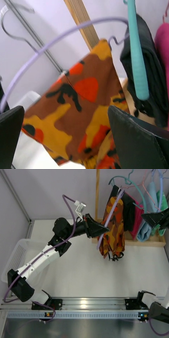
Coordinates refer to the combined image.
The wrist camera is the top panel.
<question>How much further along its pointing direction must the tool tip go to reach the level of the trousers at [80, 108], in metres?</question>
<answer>0.099m</answer>
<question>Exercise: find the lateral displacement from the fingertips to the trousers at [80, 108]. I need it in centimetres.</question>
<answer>right 2.9cm</answer>
